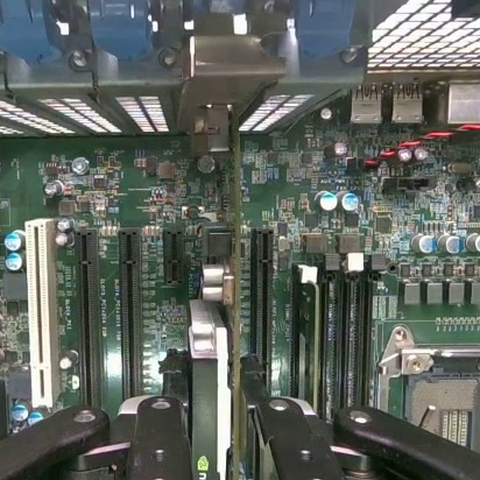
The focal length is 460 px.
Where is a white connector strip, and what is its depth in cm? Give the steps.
Position in the image: (40, 230)
Edges: (39, 219), (45, 406)
Apparent span = sqrt((45 - 39)^2 + (406 - 219)^2) = 187 px
Physical span: about 8.6 cm
Depth = focal length * physical span / apparent span = 460 * 8.6 / 187 = 21.2 cm
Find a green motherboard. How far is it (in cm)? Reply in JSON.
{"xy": [436, 297], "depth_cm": 21.1}
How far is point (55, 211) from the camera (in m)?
0.215
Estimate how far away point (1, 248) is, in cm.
21.6
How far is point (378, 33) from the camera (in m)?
0.132
